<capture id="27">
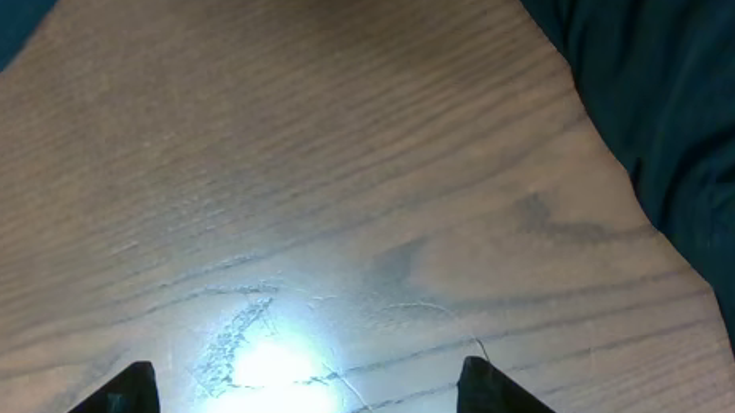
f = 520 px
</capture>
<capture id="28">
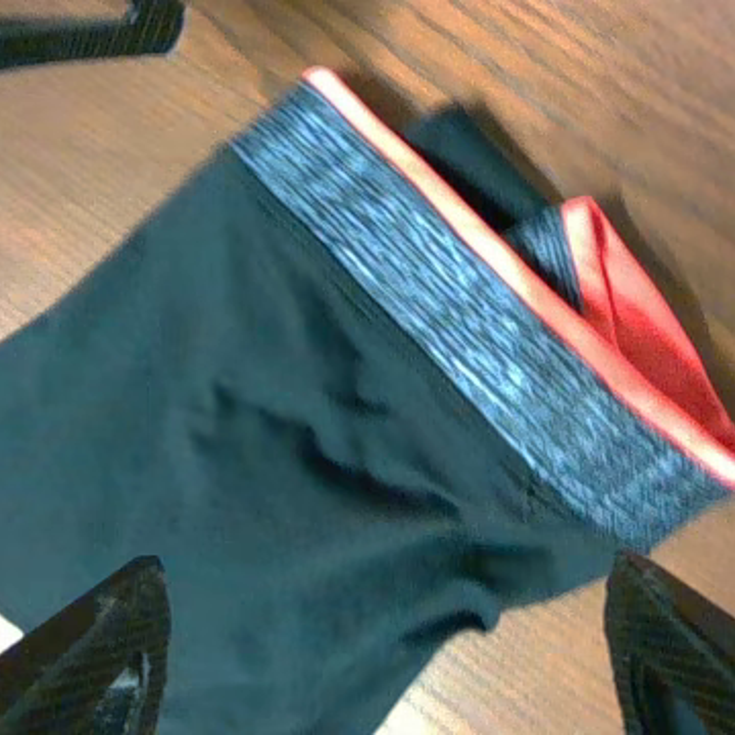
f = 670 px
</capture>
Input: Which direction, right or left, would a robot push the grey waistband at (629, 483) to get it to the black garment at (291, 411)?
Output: left
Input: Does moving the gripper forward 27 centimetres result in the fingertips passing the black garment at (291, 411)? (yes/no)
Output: yes
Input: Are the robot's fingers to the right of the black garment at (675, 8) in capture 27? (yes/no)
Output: no
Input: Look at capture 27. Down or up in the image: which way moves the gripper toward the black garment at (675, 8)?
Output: up
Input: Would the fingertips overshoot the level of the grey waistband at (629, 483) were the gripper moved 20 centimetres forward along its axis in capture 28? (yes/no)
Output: yes
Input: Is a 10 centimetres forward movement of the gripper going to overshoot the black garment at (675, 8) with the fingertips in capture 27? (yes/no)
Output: no
